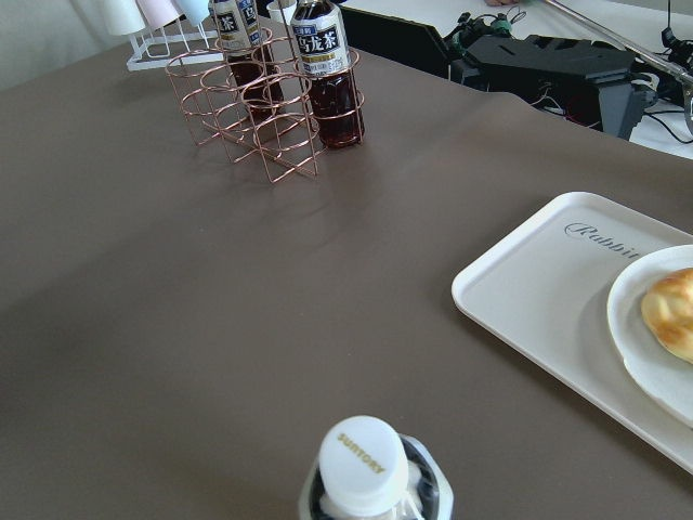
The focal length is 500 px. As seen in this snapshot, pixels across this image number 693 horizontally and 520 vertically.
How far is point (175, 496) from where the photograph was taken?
1.272ft

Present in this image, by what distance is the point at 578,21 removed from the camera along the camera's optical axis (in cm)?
106.8

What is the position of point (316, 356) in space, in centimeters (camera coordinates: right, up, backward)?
(-2.9, -9.1, -46.2)

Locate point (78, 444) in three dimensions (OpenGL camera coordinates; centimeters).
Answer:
(-23.2, -16.0, -43.0)

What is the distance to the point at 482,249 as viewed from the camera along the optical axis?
1.737ft

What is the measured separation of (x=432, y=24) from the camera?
1.24 m

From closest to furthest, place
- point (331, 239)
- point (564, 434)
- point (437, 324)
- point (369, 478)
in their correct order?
point (369, 478) < point (564, 434) < point (437, 324) < point (331, 239)

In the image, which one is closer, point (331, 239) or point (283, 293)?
point (283, 293)

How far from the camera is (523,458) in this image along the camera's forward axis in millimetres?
372

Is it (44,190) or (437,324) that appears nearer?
(437,324)

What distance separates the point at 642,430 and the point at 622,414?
1.8cm

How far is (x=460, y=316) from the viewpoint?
1.551 feet

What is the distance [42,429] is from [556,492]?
42.9cm

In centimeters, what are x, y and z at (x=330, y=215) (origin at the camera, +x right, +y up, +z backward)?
(-2.1, 5.2, -60.4)

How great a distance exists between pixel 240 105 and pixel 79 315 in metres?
0.45

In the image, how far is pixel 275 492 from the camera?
37.9cm

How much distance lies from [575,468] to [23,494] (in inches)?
17.02

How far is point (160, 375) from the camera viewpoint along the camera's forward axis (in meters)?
0.47

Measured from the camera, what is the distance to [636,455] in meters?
0.36

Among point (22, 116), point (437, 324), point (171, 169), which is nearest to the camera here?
point (437, 324)

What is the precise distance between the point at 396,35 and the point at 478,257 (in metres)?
0.56

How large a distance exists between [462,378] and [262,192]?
0.36 m

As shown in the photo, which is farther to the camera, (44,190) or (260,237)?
(44,190)
